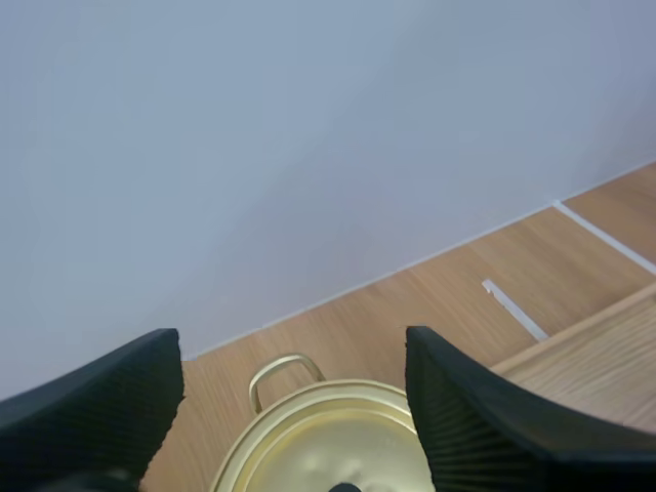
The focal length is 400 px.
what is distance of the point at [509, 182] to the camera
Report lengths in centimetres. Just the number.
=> 44.2
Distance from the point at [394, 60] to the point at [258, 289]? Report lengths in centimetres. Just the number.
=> 22.8
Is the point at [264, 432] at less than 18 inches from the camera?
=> Yes
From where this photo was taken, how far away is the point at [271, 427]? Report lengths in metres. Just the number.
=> 0.271
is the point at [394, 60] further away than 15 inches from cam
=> No
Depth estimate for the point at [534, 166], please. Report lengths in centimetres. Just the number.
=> 44.0
